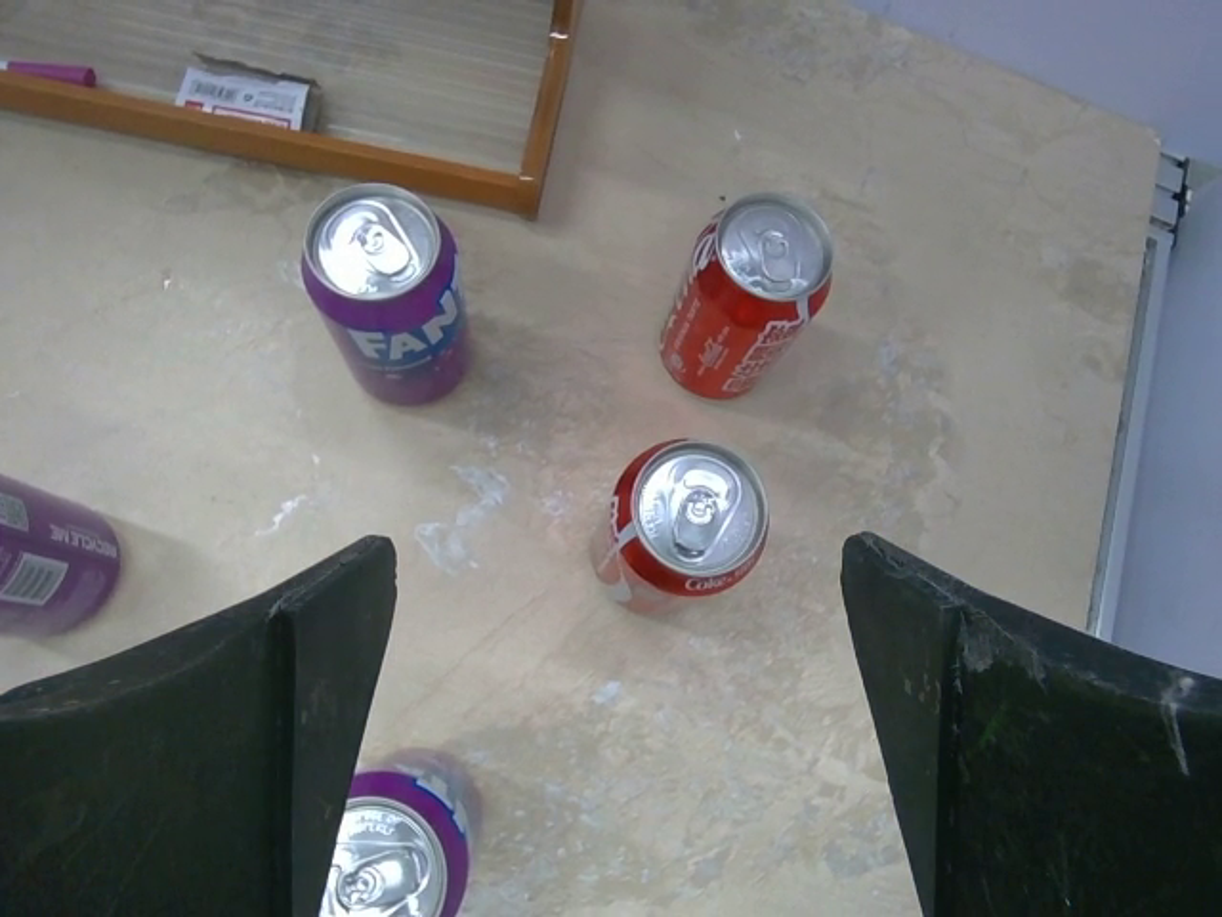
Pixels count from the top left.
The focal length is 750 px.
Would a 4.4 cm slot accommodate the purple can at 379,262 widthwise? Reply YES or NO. NO
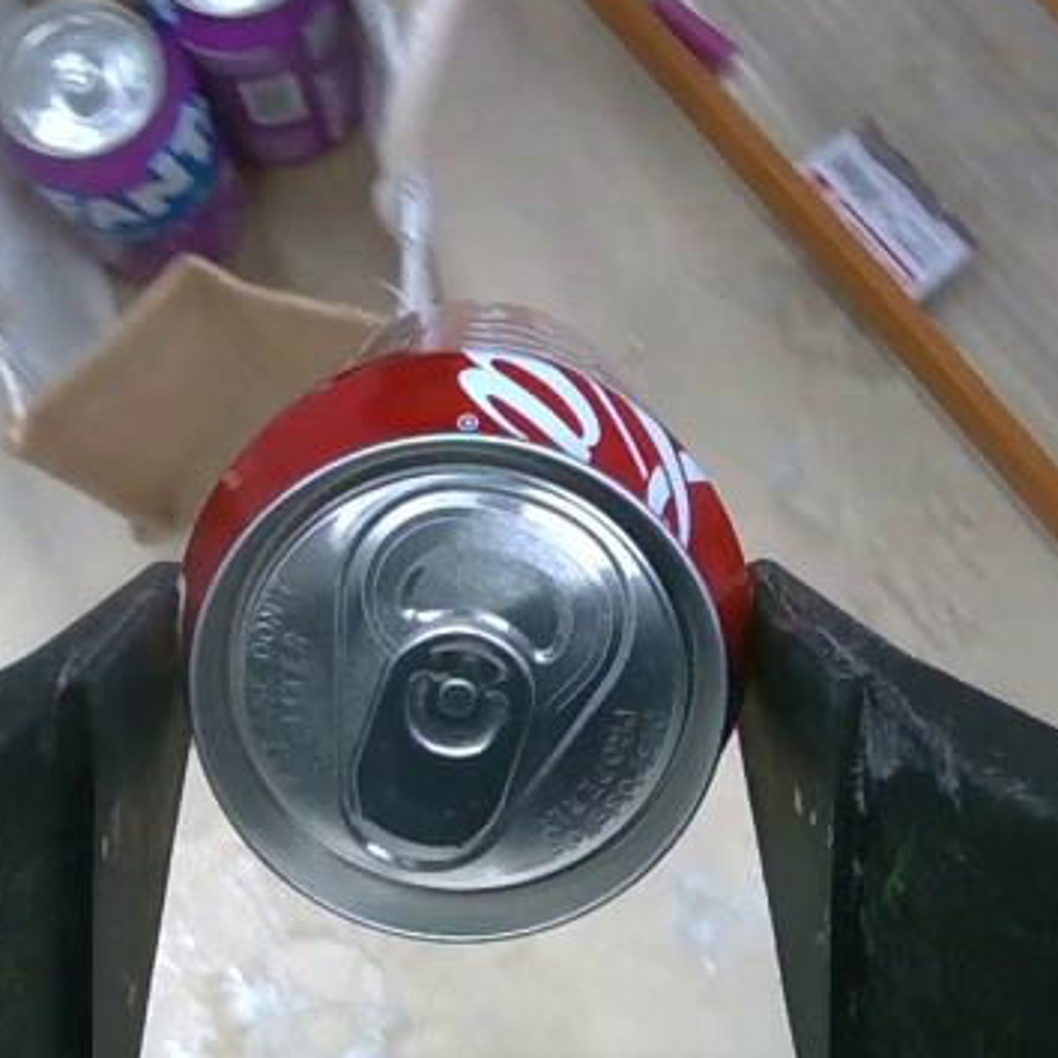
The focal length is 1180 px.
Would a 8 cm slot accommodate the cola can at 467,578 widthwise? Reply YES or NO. YES
